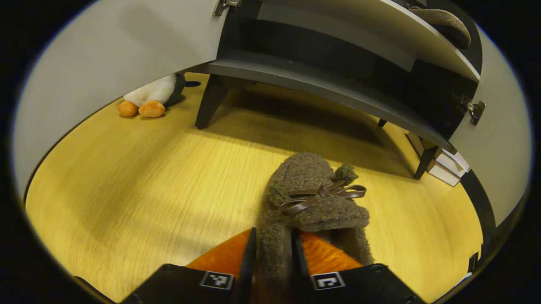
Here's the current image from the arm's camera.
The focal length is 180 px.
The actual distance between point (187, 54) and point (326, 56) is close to 15.1 inches.
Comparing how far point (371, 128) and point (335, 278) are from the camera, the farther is point (371, 128).
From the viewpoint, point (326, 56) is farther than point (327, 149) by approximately 3.7 inches.
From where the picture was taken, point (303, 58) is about 15.9 inches away.
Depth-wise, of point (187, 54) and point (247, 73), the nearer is point (187, 54).
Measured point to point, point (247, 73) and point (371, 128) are 15.3 inches apart.
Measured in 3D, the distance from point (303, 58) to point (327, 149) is 11.9 inches.
